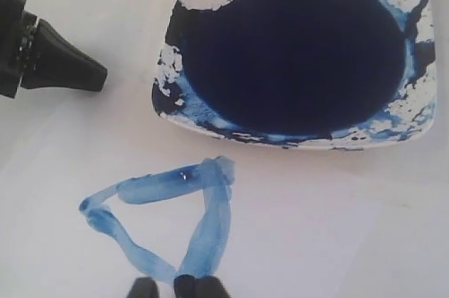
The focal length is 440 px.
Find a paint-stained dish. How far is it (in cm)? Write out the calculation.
Pixel: (286, 73)
Opposite edges: (156, 74), (436, 74)
Span in the image = 436 - 156 = 280 px
Actual span ≈ 23.5 cm
Distance = focal length × actual span / span in the image = 440 × 23.5 / 280 = 36.9 cm
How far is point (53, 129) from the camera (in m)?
0.417
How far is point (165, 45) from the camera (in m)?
0.430
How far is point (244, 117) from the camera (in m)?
0.380
